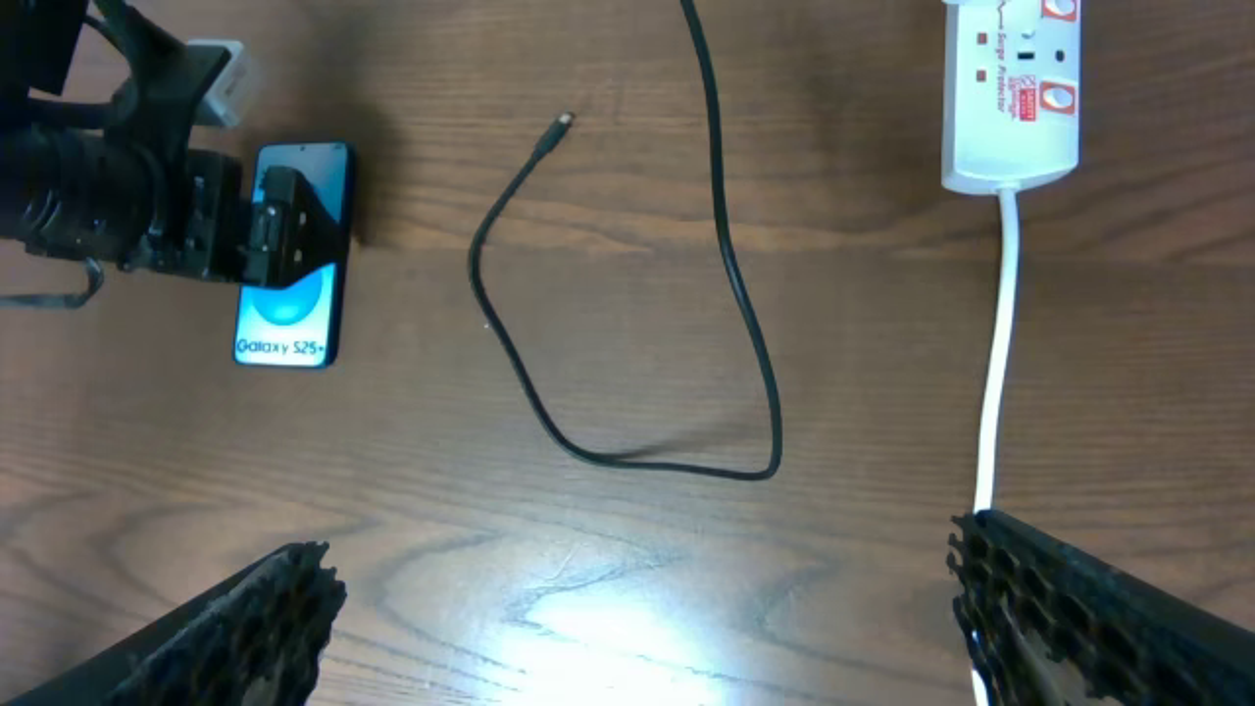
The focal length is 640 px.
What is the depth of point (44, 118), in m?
0.275
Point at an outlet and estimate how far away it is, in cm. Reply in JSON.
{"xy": [1012, 38], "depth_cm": 34.7}
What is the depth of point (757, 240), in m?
0.383
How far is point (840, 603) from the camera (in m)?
0.352
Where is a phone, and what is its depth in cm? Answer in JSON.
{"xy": [289, 316], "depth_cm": 42.2}
